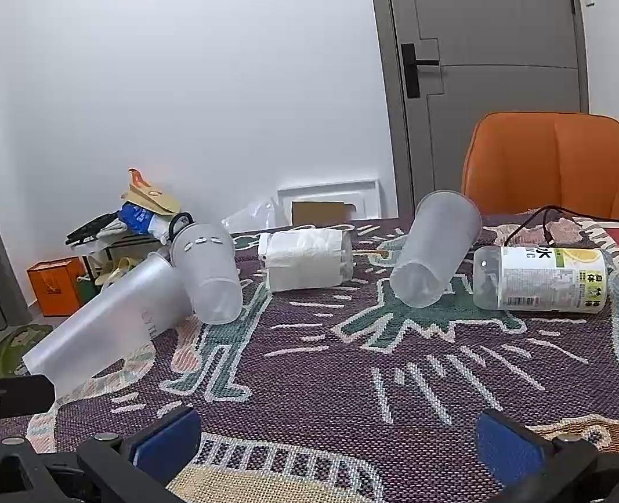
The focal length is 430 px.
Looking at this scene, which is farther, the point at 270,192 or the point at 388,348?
the point at 270,192

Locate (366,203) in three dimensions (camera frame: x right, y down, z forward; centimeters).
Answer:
(24.2, -20.9, 185.3)

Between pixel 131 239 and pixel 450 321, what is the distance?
192.1 centimetres

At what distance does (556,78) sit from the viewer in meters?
1.48

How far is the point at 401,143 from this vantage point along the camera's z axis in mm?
1744

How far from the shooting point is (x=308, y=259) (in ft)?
1.54

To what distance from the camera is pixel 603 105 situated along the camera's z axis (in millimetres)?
1339

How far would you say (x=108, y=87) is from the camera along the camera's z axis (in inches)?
73.81

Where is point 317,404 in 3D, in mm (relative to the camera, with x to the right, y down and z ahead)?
(5, 115, 313)

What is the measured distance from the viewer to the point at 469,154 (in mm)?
817

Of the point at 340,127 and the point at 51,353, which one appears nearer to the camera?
the point at 51,353

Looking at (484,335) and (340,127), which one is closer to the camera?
(484,335)

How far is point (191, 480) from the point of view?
0.26 m

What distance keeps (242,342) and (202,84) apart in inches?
66.58

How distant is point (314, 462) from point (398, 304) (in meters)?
0.21

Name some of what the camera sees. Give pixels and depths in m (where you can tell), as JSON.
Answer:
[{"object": "orange chair", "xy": [564, 168], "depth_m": 0.810}, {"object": "labelled clear bottle", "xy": [543, 278]}, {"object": "shorter frosted cup", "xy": [210, 272], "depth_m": 0.447}, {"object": "tall frosted cup", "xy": [114, 319], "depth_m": 0.399}]

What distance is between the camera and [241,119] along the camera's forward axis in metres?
1.85

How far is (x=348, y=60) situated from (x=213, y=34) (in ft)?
1.98
